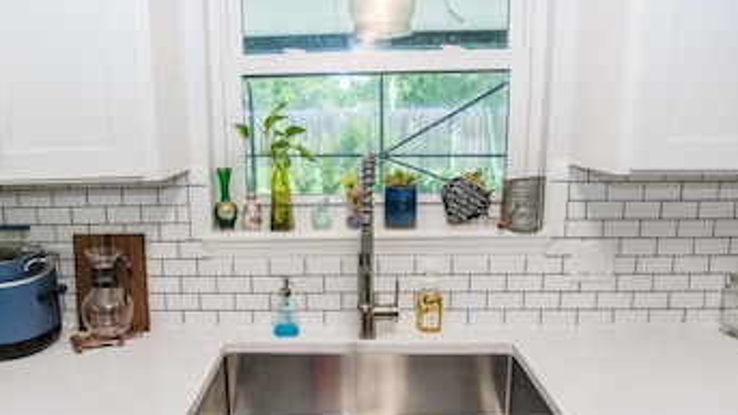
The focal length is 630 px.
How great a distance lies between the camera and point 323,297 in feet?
6.07

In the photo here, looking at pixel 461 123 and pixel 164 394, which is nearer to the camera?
pixel 164 394

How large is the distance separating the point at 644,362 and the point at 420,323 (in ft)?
1.89

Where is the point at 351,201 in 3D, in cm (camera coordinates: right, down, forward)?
(-6, -1, 185)

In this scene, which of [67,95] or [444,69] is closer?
[67,95]

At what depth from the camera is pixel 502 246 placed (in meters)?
1.84

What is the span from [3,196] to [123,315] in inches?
20.0

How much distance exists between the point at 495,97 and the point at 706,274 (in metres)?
0.79

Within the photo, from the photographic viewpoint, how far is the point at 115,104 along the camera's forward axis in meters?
1.46

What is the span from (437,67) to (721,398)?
1085mm

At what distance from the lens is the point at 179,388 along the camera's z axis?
142 centimetres

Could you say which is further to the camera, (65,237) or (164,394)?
(65,237)

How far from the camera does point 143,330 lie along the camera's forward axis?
1.78 m

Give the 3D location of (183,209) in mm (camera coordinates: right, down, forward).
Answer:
(-541, 8, 1790)

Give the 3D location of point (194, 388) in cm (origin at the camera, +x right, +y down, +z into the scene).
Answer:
(-42, 43, 143)

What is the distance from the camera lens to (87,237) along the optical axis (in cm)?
177

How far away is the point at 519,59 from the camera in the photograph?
1856 mm

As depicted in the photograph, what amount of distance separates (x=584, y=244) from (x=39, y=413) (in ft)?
4.89

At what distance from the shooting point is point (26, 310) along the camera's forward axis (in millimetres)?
1537

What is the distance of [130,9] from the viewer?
144cm

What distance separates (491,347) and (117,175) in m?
1.09
